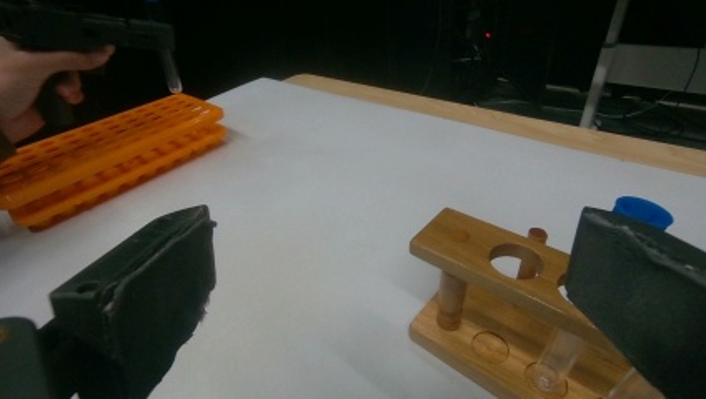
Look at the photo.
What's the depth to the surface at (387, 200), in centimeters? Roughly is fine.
35 centimeters or so.
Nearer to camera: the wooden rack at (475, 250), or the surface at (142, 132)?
The wooden rack at (475, 250) is closer to the camera.
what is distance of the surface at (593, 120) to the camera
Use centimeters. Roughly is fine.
Close to 152 centimeters.
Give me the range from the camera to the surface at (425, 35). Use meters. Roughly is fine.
It's 1.47 meters away.
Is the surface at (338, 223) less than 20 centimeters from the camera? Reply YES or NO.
NO.
